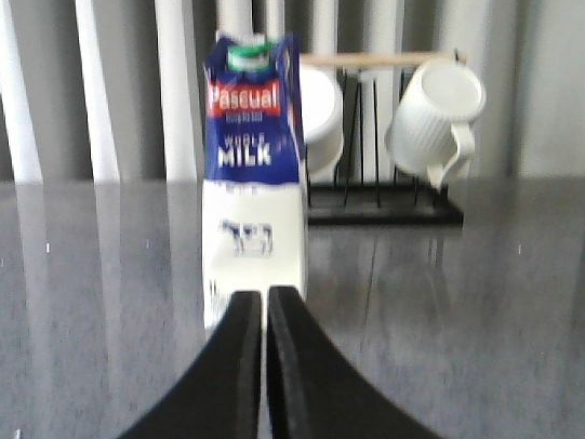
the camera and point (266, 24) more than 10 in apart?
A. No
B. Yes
B
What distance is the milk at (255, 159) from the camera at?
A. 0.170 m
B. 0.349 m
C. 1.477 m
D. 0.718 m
B
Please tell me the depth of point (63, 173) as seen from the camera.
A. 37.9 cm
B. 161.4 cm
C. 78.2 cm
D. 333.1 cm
C
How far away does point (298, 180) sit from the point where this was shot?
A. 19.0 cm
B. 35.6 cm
B
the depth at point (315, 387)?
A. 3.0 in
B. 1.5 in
A
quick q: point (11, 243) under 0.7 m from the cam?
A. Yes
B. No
A
